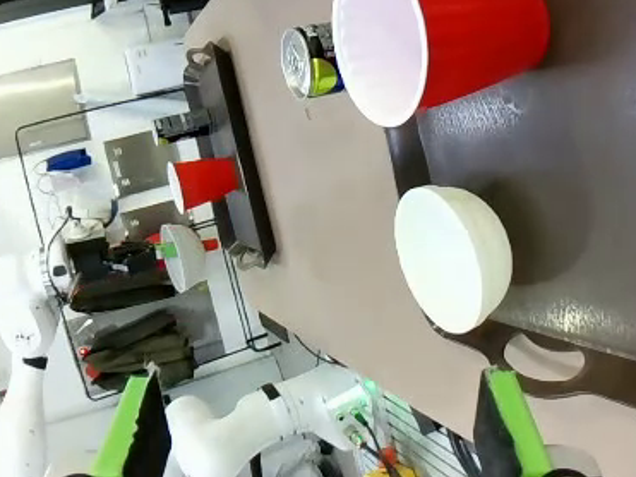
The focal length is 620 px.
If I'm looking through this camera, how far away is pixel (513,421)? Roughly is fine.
about 11 cm

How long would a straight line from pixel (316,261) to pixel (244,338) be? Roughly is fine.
about 409 cm

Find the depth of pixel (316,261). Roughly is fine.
about 87 cm

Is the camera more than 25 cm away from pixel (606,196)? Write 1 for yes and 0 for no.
1

